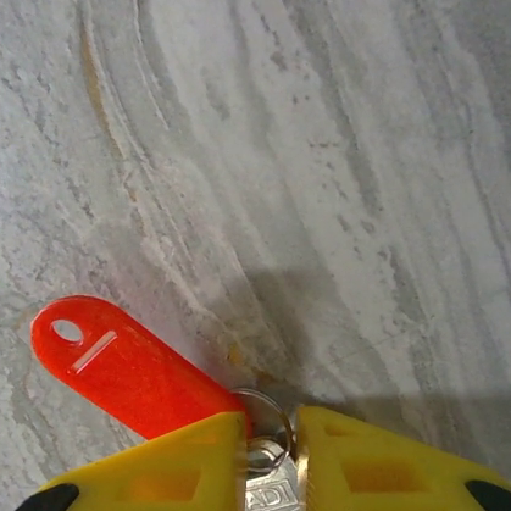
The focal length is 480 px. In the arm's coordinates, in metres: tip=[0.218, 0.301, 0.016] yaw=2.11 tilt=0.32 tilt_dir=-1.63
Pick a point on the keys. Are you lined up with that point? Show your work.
Keys: at (137, 373)
Going straight down, the gripper lands at: (273, 427)
Gap right in the picture ≈ -0.025 m
Gap up in the picture ≈ 0.013 m
Picture right, in the arm's axes = (cos(yaw), sin(yaw)) = (cos(2.11), sin(2.11)) = (-0.513, 0.858)
Picture up, in the arm's axes = (-sin(yaw), cos(yaw)) = (-0.858, -0.513)
Move = gap right × picture right + gap up × picture up = -0.025 × (-0.513, 0.858) + 0.013 × (-0.858, -0.513) = (0.002, -0.028) m
Target = tip + move = (0.218, 0.301) + (0.002, -0.028) = (0.220, 0.273) m
Length of the move = √(0.002² + (-0.028)²) = 0.028 m
Lined up (within 0.02 m)? 0.028 ≥ 0.02, so no
